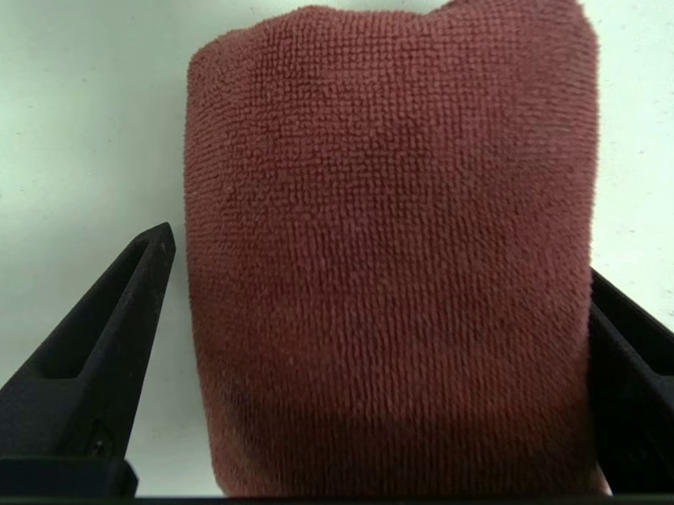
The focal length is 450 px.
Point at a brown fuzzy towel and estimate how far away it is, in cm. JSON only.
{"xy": [392, 139], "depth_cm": 7.8}
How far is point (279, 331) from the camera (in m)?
0.09
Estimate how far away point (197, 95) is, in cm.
9.9
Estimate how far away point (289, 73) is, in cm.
8.1
